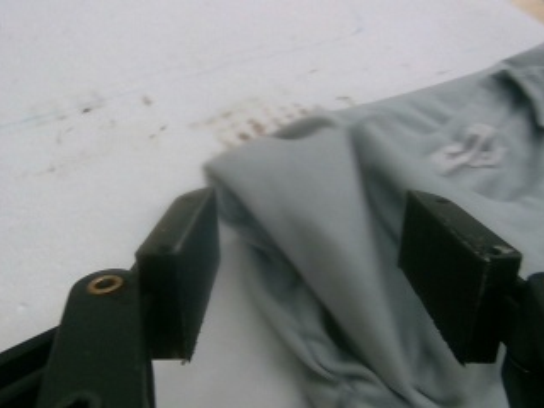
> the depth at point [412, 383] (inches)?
4.9 inches, roughly.
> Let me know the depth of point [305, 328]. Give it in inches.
Close to 5.4 inches.
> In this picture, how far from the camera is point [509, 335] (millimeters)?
71 millimeters or so.
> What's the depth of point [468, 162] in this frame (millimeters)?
Estimated at 202 millimeters.
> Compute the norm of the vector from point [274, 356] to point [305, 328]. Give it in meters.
About 0.018 meters apart.
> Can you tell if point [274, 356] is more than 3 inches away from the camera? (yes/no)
Yes.
